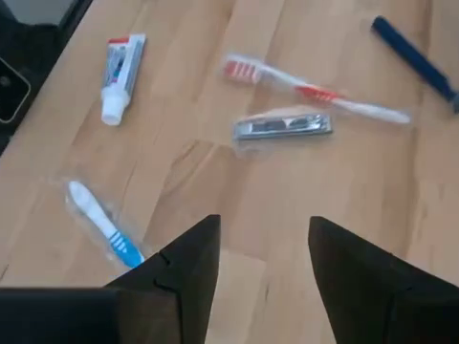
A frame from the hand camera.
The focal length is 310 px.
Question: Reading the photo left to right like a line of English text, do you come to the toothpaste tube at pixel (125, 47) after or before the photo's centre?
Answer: Before.

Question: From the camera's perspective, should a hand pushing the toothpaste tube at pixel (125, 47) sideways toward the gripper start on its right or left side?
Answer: Left.

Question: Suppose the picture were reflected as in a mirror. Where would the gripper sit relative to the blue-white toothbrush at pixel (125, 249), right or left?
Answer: Left.

